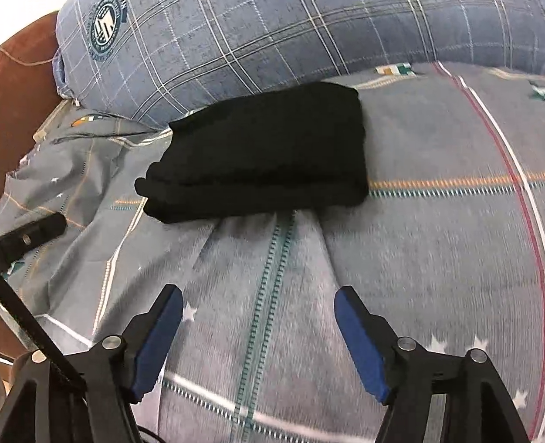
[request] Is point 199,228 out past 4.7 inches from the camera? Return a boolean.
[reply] true
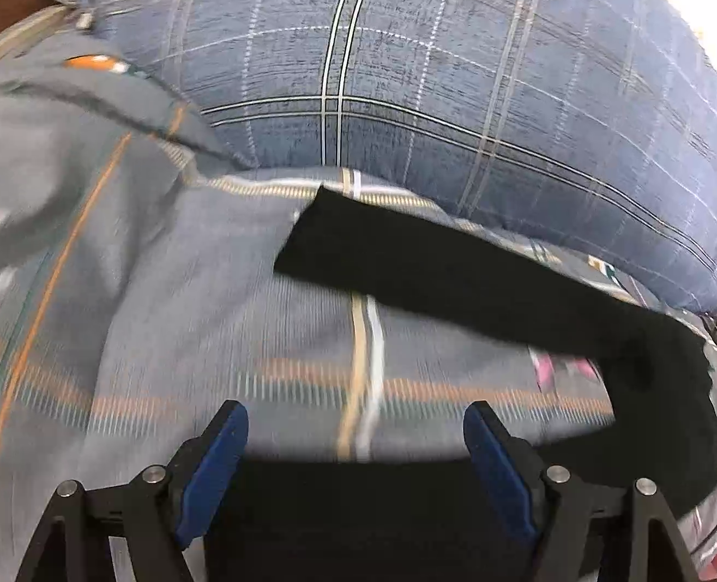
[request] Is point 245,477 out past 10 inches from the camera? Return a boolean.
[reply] false
